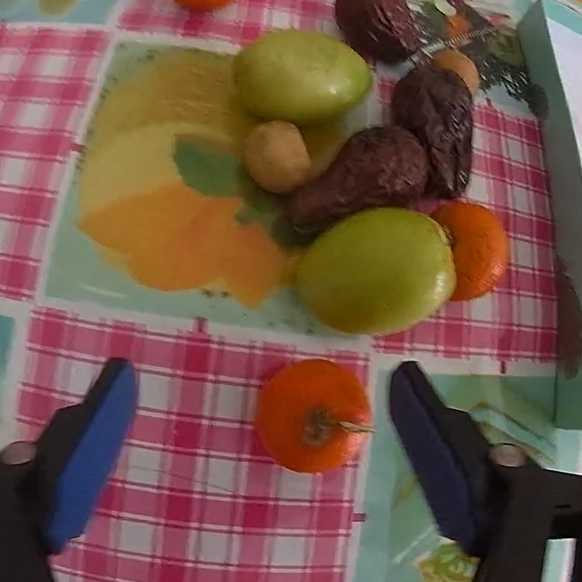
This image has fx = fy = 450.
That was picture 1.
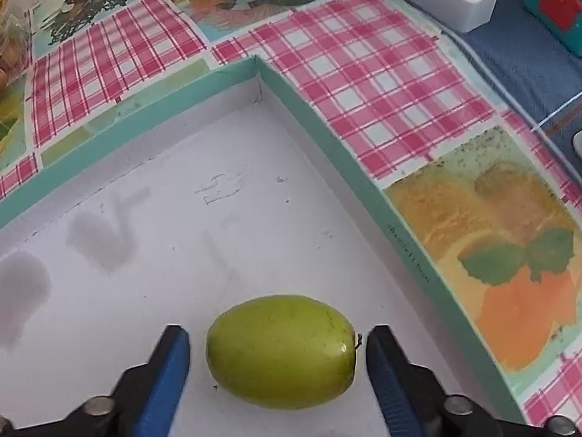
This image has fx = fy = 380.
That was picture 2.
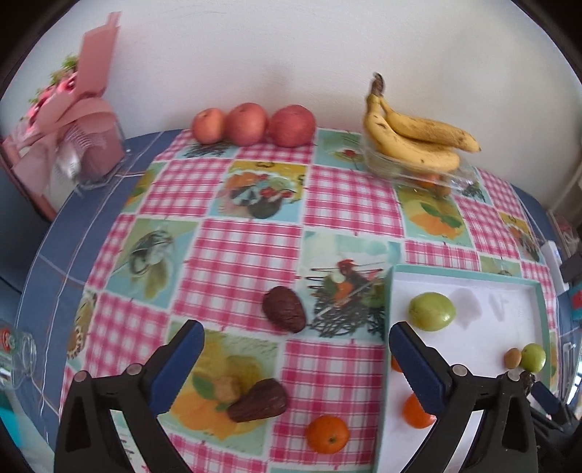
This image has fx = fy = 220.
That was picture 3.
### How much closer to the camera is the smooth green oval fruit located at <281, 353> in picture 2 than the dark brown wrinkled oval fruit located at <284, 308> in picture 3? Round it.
8 cm

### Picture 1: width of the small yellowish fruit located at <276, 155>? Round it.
approximately 2 cm

